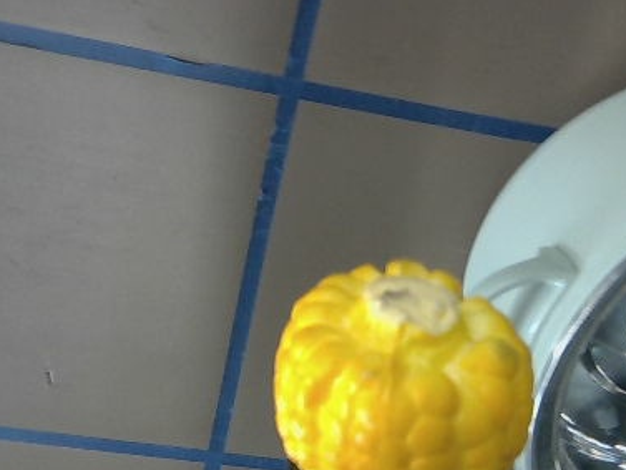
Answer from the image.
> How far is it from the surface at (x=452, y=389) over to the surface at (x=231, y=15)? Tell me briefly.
Best guess: 27.3 cm.
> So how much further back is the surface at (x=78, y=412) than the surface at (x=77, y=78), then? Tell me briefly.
8.6 cm.
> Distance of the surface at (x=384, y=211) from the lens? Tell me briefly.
About 41.0 cm from the camera.
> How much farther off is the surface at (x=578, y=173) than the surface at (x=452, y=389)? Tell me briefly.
By about 20.3 cm.
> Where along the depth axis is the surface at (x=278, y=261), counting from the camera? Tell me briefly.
42.1 cm, roughly.
